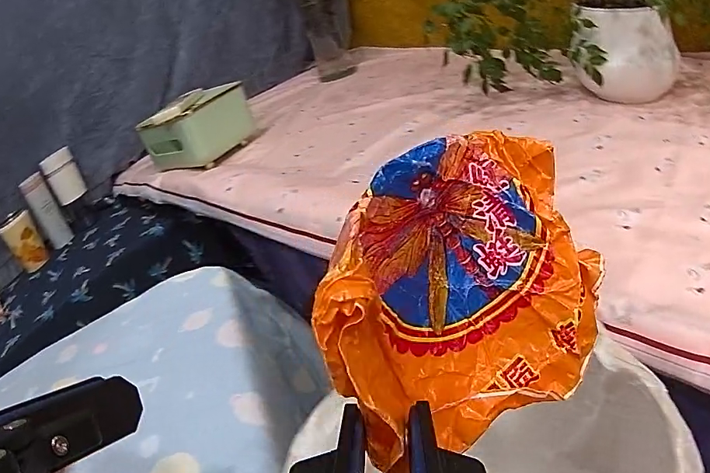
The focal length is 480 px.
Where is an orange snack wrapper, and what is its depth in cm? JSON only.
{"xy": [456, 296], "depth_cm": 13.1}
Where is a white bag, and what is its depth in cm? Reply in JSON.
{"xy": [607, 460], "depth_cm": 33.9}
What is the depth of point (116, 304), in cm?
79.7
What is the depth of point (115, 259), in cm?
78.8
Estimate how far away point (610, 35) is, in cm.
49.7
